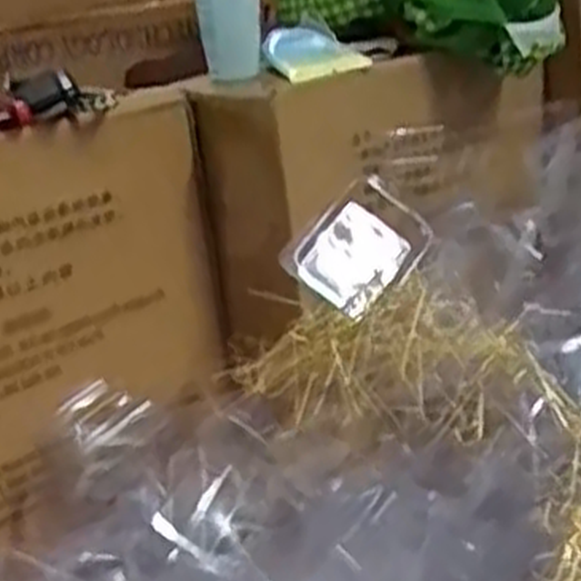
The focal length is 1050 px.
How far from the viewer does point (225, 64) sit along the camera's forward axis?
708 millimetres

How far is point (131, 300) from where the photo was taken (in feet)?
2.185

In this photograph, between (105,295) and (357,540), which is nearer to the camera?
(357,540)

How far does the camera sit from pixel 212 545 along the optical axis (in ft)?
1.897

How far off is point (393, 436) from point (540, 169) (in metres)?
0.214

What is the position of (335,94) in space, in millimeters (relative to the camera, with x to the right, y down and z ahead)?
(28, -123, 671)

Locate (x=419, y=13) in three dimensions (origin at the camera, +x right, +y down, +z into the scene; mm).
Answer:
(86, -183, 711)

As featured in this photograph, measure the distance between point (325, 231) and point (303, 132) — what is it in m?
0.063

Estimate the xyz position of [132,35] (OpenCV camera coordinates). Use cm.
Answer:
(-13.0, -21.0, 88.7)

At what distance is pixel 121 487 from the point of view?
2.111ft

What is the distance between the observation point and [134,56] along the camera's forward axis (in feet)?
2.912

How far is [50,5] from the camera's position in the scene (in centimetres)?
103.5

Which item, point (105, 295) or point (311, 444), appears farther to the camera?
point (105, 295)

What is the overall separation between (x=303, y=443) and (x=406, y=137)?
23.1cm

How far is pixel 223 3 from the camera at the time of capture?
684 millimetres

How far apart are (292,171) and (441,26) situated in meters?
0.153

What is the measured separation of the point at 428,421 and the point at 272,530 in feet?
0.351

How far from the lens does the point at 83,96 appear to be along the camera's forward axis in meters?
0.612

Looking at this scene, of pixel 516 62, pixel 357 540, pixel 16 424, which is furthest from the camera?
pixel 516 62

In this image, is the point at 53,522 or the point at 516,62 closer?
the point at 53,522

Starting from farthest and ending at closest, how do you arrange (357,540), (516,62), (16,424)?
(516,62), (16,424), (357,540)

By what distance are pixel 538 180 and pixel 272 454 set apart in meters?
0.249

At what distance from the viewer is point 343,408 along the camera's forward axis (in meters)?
0.588
